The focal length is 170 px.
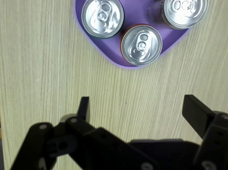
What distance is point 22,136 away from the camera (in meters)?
0.396

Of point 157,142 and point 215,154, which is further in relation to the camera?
point 157,142

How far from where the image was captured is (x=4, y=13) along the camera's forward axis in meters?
0.318

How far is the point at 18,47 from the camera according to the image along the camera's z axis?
1.100ft

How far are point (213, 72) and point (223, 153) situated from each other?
0.322 metres

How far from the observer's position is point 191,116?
0.149 meters

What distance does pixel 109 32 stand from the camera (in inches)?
8.86

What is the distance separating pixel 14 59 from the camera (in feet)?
1.121

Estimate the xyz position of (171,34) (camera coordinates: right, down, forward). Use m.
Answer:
(0.106, -0.094, 0.330)

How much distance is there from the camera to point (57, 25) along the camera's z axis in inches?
12.82

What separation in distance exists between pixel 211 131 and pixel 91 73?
280 mm

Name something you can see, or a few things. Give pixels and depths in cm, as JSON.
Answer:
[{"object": "orange can", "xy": [142, 45], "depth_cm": 22.9}]

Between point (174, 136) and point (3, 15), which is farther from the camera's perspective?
point (174, 136)

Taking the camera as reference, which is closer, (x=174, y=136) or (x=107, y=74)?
(x=107, y=74)

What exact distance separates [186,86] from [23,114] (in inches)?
14.04

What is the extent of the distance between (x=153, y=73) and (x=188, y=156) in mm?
280

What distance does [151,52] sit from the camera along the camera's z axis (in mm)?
233

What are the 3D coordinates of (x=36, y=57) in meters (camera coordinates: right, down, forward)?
(-0.157, -0.056, 0.342)
